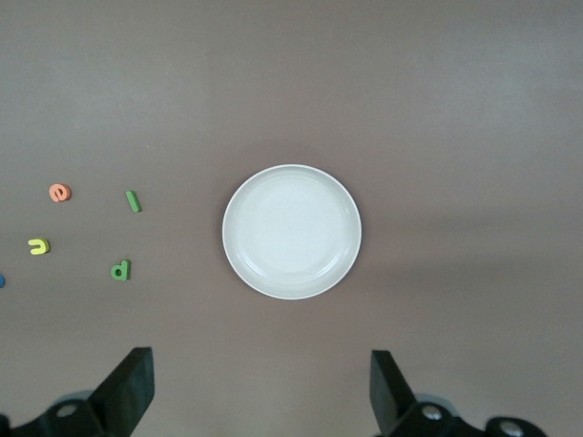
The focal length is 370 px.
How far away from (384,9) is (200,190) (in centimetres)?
35.2

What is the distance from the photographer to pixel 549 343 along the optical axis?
22.91 inches

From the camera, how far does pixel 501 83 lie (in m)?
0.510

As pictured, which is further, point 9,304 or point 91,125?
point 9,304

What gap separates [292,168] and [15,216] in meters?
0.420

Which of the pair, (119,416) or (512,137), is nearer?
(119,416)

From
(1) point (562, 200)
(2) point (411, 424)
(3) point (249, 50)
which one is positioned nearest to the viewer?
(2) point (411, 424)

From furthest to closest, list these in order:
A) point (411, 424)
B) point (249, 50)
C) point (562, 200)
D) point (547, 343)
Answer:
point (547, 343), point (562, 200), point (249, 50), point (411, 424)

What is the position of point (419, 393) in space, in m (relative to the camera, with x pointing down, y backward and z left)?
(0.288, -0.601, -0.211)

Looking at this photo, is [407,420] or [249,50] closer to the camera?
[407,420]

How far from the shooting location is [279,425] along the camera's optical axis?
614mm

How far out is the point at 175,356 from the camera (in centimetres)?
59.0

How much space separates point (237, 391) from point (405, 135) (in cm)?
48.2

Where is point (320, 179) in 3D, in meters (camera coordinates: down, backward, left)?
(-0.055, -0.523, -0.040)

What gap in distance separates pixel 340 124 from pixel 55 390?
2.061 feet

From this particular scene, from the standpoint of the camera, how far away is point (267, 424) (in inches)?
24.16

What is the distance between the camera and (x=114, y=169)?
20.95 inches

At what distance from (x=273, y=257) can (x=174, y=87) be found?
0.912ft

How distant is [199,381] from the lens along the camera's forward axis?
1.963 ft

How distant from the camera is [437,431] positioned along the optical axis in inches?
3.77

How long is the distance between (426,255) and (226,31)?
0.427 m

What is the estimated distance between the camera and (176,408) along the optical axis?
0.609 meters

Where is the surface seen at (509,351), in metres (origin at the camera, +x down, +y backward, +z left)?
(0.214, -0.586, -0.349)
